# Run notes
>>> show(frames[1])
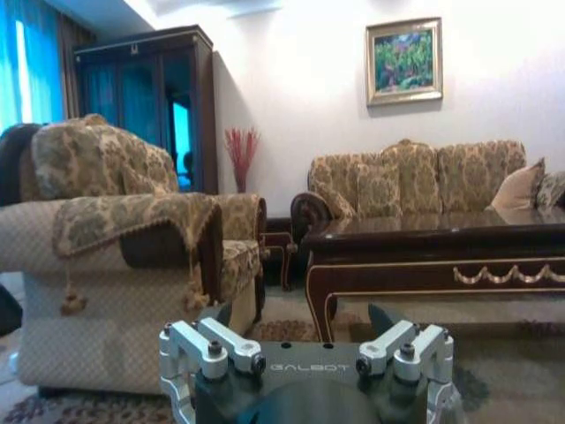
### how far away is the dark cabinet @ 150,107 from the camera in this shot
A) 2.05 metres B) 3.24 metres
B

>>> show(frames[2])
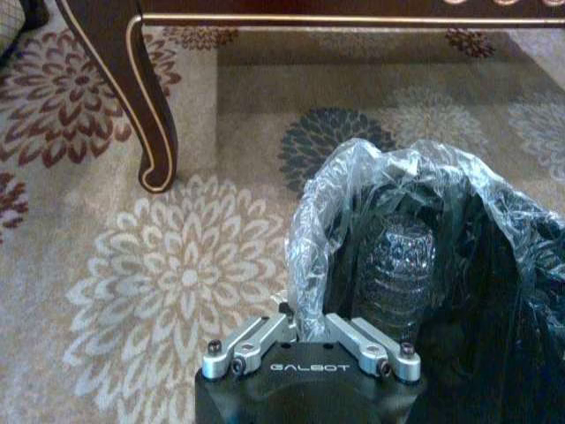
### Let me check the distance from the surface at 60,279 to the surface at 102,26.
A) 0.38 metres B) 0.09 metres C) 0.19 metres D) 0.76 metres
A

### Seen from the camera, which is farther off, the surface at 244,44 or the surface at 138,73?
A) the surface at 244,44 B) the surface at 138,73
A

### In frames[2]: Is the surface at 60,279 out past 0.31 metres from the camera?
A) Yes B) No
A

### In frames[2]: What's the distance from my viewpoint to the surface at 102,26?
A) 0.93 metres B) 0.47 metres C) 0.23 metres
B

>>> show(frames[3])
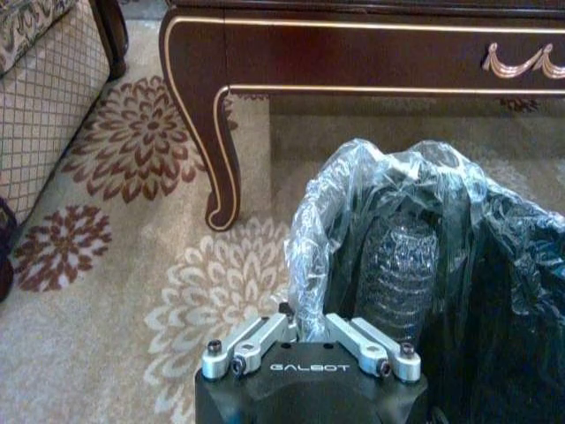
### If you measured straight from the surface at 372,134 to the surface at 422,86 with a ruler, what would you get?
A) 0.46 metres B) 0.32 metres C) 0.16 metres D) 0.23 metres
A

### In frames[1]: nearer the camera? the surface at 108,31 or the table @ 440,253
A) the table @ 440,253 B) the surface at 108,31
A

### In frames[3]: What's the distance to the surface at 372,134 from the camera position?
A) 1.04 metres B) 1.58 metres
A

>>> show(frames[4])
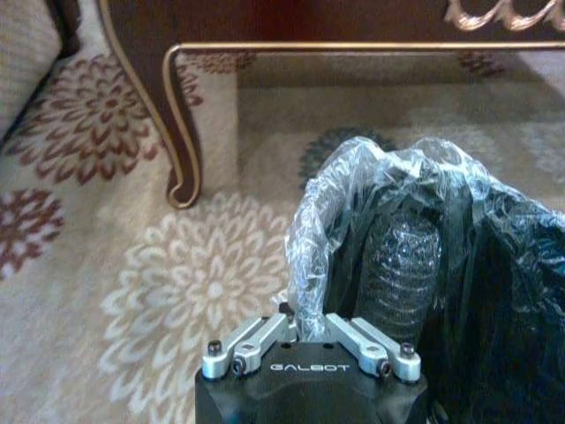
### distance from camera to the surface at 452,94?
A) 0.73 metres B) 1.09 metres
B

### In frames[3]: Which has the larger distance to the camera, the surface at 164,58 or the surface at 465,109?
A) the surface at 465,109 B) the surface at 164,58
A

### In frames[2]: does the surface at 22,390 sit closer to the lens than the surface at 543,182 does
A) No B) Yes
B

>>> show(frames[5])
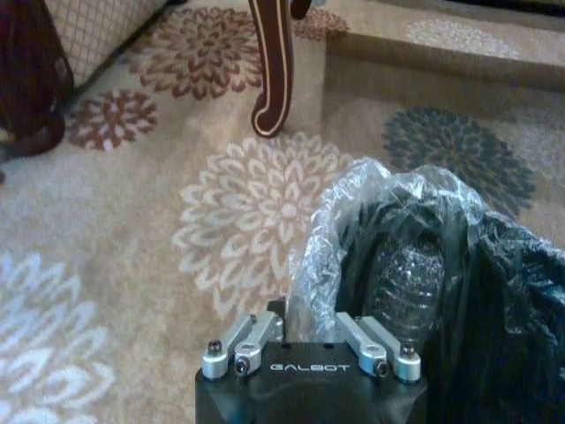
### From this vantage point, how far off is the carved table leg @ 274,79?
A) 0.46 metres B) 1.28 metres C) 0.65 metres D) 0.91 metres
C

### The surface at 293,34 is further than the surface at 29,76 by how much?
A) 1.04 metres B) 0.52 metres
B

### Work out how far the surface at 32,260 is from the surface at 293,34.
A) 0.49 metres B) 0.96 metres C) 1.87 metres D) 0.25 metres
B

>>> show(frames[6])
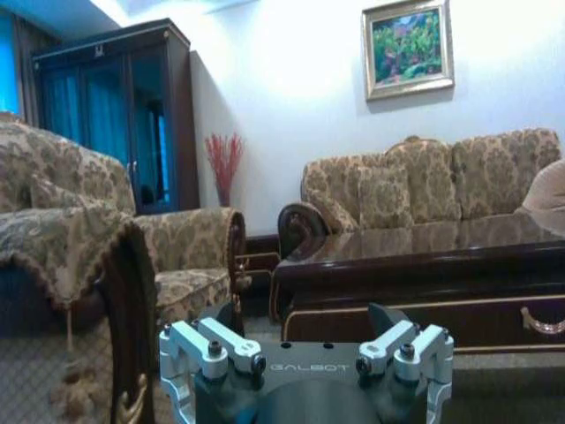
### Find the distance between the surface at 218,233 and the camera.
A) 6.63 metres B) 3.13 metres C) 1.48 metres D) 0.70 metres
C

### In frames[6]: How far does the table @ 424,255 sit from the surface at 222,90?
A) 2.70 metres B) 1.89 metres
A

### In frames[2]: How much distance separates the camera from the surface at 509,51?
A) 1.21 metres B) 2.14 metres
A

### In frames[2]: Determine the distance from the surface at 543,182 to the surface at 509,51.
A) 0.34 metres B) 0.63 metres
B

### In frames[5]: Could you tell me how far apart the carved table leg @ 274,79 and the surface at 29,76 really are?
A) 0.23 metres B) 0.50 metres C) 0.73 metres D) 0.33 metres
B

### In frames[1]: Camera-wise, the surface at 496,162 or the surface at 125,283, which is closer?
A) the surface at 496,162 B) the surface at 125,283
B

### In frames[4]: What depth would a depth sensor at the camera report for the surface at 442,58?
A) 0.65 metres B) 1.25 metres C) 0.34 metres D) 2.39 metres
B

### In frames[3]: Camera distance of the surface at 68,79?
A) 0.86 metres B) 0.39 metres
A

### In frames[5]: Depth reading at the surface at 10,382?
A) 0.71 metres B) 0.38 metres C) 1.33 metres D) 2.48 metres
B

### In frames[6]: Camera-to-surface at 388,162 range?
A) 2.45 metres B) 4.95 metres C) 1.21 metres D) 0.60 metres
A

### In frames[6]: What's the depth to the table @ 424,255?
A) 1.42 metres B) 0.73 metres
B

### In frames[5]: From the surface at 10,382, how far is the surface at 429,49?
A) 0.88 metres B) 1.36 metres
B

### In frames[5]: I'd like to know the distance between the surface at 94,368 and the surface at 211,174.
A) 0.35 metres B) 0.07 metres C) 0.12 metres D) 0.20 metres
A

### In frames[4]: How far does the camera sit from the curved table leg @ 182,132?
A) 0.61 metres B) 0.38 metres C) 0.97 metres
A

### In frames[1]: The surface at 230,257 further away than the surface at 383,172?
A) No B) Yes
A

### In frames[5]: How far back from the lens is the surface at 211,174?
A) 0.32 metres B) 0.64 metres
B

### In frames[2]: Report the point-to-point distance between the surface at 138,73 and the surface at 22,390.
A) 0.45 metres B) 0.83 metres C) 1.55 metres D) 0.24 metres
A

